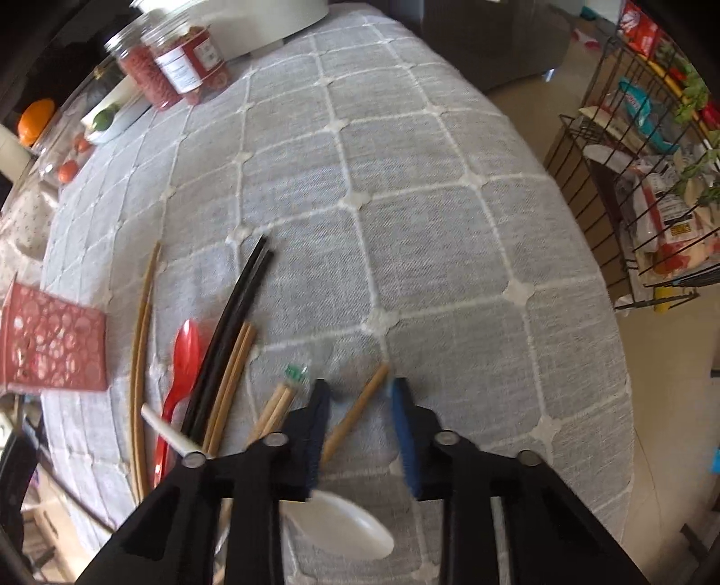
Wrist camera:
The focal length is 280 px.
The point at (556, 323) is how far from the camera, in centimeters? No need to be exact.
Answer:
Roughly 12 cm.
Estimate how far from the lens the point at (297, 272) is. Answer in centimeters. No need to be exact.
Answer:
Roughly 14 cm.
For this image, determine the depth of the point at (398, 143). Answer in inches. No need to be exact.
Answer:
Roughly 6 in.
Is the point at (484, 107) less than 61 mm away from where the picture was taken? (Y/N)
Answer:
N.
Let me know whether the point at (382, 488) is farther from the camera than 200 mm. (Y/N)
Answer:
N.
